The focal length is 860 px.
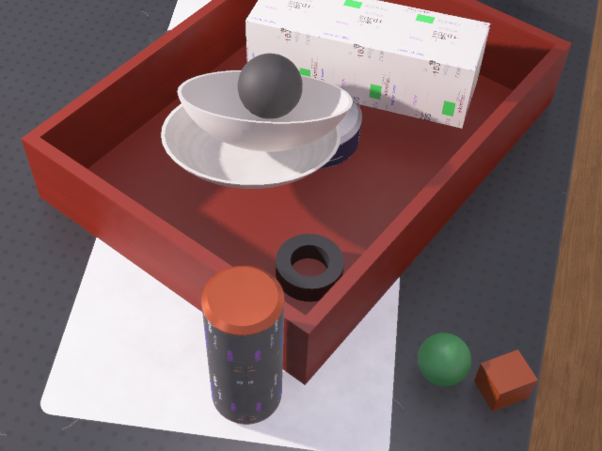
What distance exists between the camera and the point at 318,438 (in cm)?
62.8

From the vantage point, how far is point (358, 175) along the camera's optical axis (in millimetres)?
787

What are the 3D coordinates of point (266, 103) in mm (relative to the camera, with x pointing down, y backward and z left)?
(-103, -726, 29)

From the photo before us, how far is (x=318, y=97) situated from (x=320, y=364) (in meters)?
0.24

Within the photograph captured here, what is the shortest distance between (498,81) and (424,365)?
354 mm

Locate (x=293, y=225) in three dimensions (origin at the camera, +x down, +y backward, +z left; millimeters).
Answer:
(0, -748, 6)

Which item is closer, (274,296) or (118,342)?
(274,296)

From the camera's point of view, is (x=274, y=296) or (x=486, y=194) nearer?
(x=274, y=296)

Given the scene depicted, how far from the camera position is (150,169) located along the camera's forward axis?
78.4cm

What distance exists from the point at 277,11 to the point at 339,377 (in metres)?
0.33

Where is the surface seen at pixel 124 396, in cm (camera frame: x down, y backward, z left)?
(12.9, -64.4, 13.3)

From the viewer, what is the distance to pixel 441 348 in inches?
24.98

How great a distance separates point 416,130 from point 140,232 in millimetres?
299

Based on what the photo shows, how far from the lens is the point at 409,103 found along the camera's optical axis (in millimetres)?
772

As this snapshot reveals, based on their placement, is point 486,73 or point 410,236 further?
point 486,73

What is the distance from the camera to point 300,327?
0.60 m

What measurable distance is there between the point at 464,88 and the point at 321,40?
0.428ft

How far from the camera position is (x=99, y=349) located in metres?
0.67

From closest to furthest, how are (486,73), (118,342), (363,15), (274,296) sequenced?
(274,296) < (118,342) < (363,15) < (486,73)

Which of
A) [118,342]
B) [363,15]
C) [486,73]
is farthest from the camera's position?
[486,73]

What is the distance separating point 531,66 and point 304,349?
1.280 feet

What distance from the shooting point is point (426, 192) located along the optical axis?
681 mm

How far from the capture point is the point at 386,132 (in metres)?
0.82
